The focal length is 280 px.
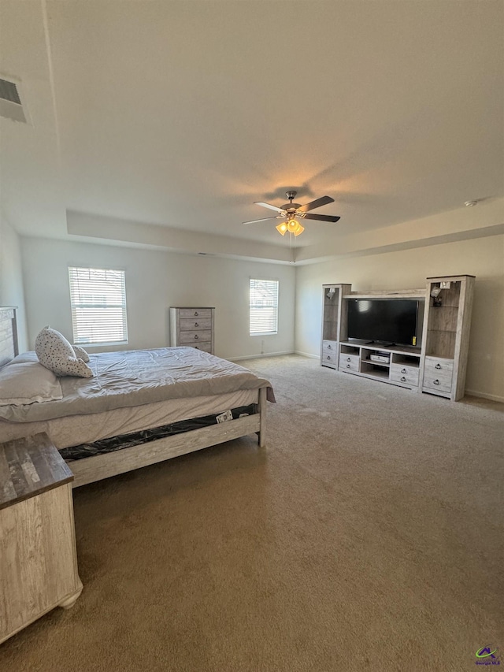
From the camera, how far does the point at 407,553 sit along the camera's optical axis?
1552 mm

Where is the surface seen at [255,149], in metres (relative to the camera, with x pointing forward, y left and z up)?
(2.29, -0.03, 1.54)

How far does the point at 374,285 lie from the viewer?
5383 mm

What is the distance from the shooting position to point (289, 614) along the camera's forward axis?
4.07 ft

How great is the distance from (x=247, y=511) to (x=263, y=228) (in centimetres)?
407

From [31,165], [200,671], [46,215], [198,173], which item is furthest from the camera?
[46,215]

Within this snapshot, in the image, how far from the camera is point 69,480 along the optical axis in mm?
1256

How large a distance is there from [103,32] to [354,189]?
254cm

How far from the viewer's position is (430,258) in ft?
14.9

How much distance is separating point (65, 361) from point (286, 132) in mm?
2556

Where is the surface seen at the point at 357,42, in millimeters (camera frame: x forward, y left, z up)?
(1362, -519, 1440)

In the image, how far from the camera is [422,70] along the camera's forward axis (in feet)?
5.00

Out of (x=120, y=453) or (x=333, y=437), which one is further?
(x=333, y=437)

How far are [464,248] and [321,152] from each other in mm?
3197

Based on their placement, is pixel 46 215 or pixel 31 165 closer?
pixel 31 165

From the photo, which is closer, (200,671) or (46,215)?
(200,671)

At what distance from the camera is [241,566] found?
4.81 feet

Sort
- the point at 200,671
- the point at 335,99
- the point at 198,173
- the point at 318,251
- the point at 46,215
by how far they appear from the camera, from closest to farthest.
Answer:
the point at 200,671 → the point at 335,99 → the point at 198,173 → the point at 46,215 → the point at 318,251

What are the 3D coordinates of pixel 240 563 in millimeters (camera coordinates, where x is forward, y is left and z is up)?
(1479, 61, -1211)

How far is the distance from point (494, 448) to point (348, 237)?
3832 mm

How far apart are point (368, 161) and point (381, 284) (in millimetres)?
3215

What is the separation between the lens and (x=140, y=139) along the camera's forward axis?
2.17 metres

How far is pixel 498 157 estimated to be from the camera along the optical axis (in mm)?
2359
